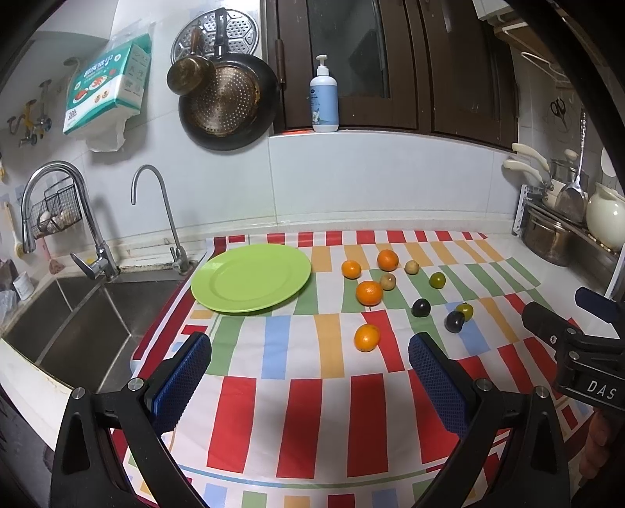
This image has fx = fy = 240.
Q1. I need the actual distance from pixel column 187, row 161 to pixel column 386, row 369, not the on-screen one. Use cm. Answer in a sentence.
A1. Pixel column 187, row 161 and pixel column 386, row 369 sit about 56.8 centimetres from each other.

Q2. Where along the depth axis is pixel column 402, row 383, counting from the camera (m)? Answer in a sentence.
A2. Looking through the camera, pixel column 402, row 383 is about 0.231 metres away.

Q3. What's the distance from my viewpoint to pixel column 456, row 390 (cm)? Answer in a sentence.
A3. The camera sees pixel column 456, row 390 at a depth of 6.2 centimetres.

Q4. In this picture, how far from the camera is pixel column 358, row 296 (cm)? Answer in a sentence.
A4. Pixel column 358, row 296 has a depth from the camera of 34.5 centimetres.

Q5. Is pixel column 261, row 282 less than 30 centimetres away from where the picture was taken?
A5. no

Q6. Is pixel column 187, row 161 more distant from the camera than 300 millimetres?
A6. yes

